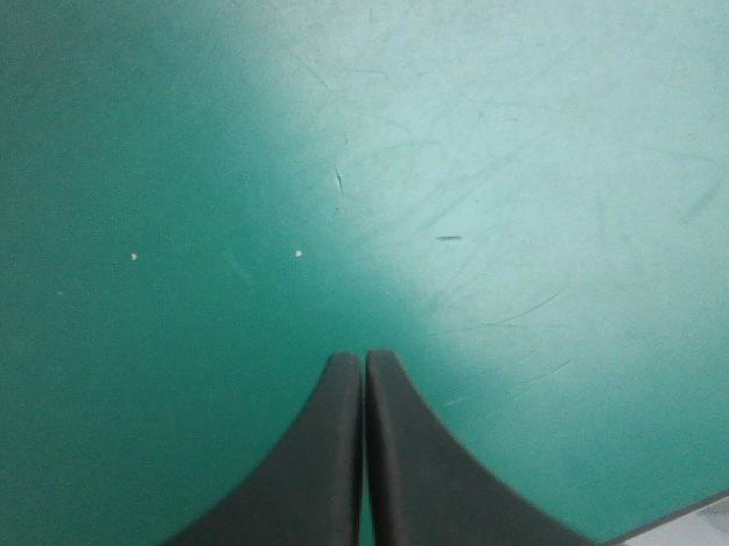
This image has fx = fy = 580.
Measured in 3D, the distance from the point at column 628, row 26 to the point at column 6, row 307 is 27.3 centimetres.
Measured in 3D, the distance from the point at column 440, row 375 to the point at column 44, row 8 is 22.2 centimetres.
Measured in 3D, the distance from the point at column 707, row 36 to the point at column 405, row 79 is 12.1 centimetres.
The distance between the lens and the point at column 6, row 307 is 23.3 centimetres.
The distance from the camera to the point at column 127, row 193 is 23.3 centimetres.
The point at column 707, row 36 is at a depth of 22.9 centimetres.
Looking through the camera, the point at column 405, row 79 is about 23.2 centimetres away.
